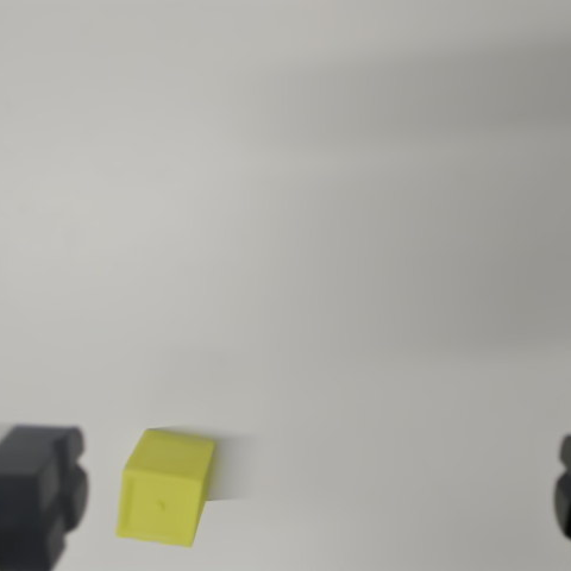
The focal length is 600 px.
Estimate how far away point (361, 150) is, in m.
0.410
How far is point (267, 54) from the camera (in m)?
0.395
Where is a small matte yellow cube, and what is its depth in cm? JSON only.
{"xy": [165, 490], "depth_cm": 41.1}
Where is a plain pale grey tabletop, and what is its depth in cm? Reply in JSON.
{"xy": [330, 214], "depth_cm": 42.0}
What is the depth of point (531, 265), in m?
0.429
